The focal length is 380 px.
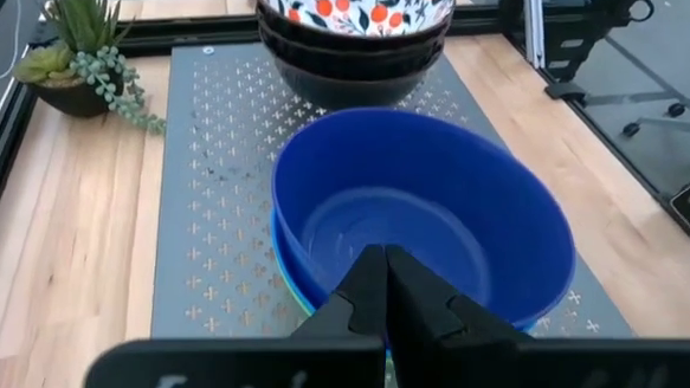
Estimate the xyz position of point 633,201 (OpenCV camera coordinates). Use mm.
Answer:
(353, 9, 457)

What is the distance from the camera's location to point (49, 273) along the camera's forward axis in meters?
0.351

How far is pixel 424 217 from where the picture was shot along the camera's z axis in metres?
0.200

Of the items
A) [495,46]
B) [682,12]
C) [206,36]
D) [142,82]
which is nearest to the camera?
[142,82]

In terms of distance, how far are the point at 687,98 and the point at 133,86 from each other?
286.6cm

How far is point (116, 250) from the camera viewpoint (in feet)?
1.215

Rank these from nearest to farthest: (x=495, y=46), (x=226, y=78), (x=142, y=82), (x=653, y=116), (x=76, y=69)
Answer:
(x=226, y=78) < (x=76, y=69) < (x=142, y=82) < (x=495, y=46) < (x=653, y=116)

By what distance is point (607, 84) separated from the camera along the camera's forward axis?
2.221 metres

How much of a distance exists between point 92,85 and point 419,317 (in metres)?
0.506

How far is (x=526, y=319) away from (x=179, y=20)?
67.5 centimetres

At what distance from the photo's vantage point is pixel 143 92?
19.44 inches

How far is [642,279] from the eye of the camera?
0.385 metres

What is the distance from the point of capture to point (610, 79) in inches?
88.64

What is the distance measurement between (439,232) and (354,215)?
4.4cm

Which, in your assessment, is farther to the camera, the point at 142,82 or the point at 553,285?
the point at 142,82

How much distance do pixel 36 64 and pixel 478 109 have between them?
1.538 ft

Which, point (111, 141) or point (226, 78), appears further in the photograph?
point (111, 141)

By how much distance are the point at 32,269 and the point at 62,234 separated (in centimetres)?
3.9

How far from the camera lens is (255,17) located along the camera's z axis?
2.111 feet

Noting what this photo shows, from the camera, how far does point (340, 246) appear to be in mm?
187

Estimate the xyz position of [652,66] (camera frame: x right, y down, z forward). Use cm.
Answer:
(195.8, -81.0, 238.7)

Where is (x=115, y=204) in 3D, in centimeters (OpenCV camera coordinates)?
(-24.2, 1.1, 40.5)

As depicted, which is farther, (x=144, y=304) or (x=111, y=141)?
(x=111, y=141)
